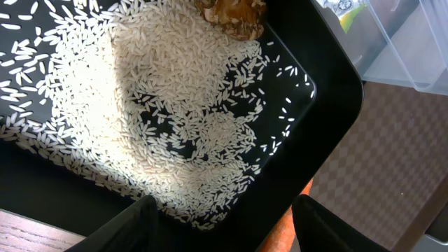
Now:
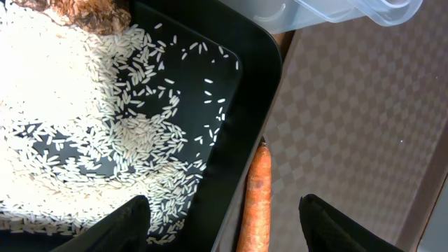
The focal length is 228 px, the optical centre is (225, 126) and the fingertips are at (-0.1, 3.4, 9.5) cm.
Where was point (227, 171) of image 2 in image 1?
[272, 180]
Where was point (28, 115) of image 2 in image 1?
[148, 86]
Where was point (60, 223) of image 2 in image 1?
[134, 188]
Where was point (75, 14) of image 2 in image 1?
[224, 17]
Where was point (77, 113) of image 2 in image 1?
[186, 96]
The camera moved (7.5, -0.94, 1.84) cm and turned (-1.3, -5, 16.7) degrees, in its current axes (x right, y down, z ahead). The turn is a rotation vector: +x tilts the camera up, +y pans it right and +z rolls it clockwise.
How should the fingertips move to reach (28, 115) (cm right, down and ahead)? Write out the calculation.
In image 1: (148, 86)
Lens distortion: small
Without the rotation = (148, 86) rotated by (1.3, 5, -16.7) degrees = (160, 102)
Disparity in x = 160 - 28 = 132 px
Pixels from centre = 160 - 225 = -65 px
Depth = (focal length × move right - pixels from centre × move ahead) / disparity = (228 × 7.5 - (-65) × 1.84) / 132 = (1710 - (-119.6)) / 132 = 1829.6 / 132 = 13.9 cm
Right of the camera ≈ -12.2 cm
Down from the camera ≈ -0.7 cm
From the fingertips = (right, down, depth) - fingertips = (-12.2, -0.7, 13.9) - (-0.1, 3.4, 9.5) = (-12.1, -4.1, 4.4) cm
Between the fingers? no
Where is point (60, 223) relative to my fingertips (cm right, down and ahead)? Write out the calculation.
In image 1: (134, 188)
Lens distortion: small
Without the rotation = (134, 188) rotated by (1.3, 5, -16.7) degrees = (177, 201)
Disparity in x = 177 - 60 = 117 px
Pixels from centre = 177 - 225 = -48 px
Depth = (focal length × move right - pixels from centre × move ahead) / disparity = (228 × 7.5 - (-48) × 1.84) / 117 = (1710 - (-88.32)) / 117 = 1798.32 / 117 = 15.4 cm
Right of the camera ≈ -11.3 cm
Down from the camera ≈ 6.7 cm
From the fingertips = (right, down, depth) - fingertips = (-11.3, 6.7, 15.4) - (-0.1, 3.4, 9.5) = (-11.2, 3.3, 5.9) cm
Between the fingers? no
